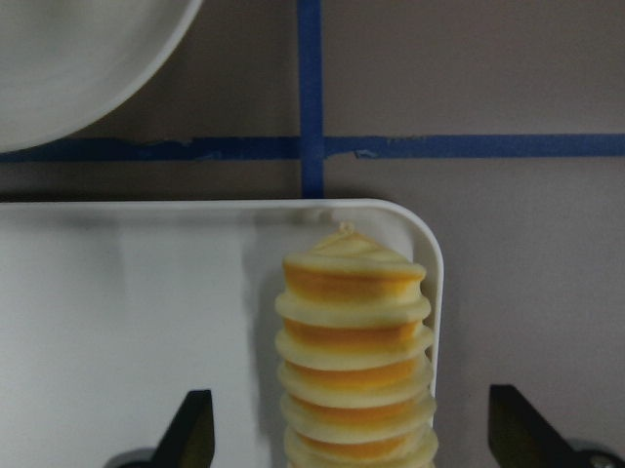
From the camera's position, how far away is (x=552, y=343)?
21.9 cm

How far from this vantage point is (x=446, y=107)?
7.55 inches

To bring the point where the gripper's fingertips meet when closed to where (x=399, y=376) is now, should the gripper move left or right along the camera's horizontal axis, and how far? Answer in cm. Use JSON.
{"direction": "right", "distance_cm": 2.1}

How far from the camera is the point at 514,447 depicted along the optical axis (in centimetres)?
12.7

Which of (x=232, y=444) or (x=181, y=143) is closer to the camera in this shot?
(x=181, y=143)

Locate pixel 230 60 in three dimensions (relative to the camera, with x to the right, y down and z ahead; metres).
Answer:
(-0.034, -0.071, 0.185)

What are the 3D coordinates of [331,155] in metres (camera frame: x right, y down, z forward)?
(0.007, -0.034, 0.196)

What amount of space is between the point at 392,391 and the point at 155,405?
121mm

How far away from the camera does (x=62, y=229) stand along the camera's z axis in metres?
0.201

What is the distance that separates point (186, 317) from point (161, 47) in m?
0.118

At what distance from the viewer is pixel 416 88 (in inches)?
7.47

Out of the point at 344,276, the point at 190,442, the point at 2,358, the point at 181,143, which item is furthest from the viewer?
the point at 2,358

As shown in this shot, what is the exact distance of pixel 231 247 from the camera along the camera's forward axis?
0.204m

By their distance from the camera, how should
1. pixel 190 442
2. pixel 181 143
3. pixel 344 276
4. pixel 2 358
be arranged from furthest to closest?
pixel 2 358 > pixel 181 143 > pixel 344 276 > pixel 190 442

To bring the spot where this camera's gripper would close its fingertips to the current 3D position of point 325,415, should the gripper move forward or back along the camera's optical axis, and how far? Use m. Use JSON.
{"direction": "forward", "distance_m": 0.019}

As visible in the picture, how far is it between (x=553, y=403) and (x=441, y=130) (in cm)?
14.9

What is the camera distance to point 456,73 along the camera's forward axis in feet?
0.619

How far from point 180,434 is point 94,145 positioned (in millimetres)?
131

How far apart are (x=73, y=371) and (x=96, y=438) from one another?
3.8 cm

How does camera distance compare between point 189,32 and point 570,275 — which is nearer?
point 189,32

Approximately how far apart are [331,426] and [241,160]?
115 mm

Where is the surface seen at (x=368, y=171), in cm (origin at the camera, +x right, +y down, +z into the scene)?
(2.4, -2.7, 19.8)

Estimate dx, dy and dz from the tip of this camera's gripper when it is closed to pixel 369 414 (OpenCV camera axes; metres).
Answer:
(0.010, 0.013, 0.016)

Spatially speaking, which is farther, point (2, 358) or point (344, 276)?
point (2, 358)

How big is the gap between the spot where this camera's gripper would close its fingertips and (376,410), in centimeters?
2.3

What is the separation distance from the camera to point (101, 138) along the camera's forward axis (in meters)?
0.192

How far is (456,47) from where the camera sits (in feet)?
0.611
